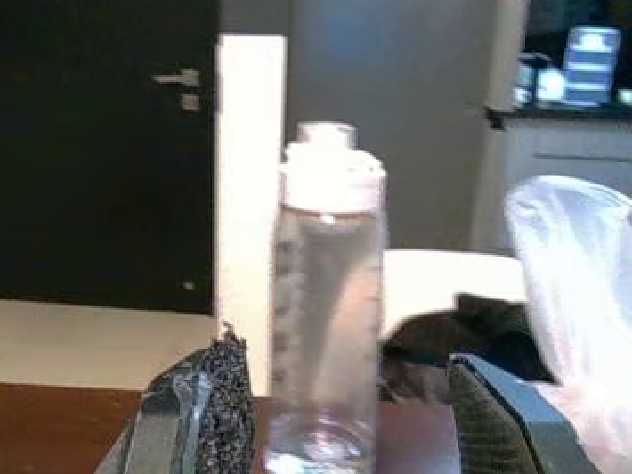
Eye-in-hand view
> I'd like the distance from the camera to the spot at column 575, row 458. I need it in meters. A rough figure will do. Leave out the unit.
0.08
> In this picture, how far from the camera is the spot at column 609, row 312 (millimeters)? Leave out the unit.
505
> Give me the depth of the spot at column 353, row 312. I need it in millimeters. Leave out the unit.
476
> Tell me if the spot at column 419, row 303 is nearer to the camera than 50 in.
yes
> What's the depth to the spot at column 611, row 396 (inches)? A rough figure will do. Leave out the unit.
20
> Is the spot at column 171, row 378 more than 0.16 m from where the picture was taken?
no
